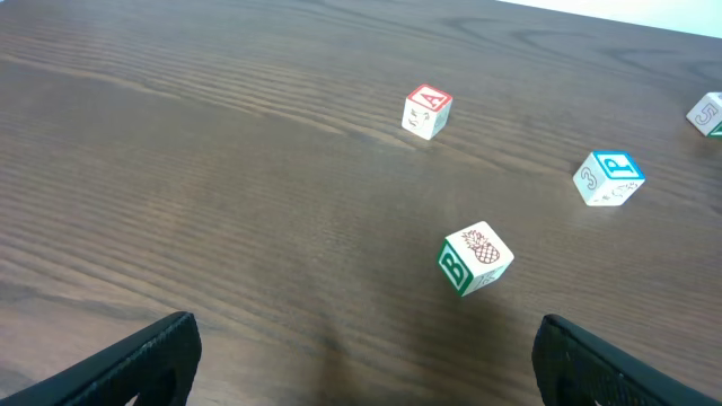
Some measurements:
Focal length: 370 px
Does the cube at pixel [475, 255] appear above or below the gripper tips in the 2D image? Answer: above
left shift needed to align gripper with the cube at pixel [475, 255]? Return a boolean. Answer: false
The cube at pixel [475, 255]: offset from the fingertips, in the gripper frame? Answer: right by 6.5 cm, down by 4.8 cm and forward by 10.6 cm
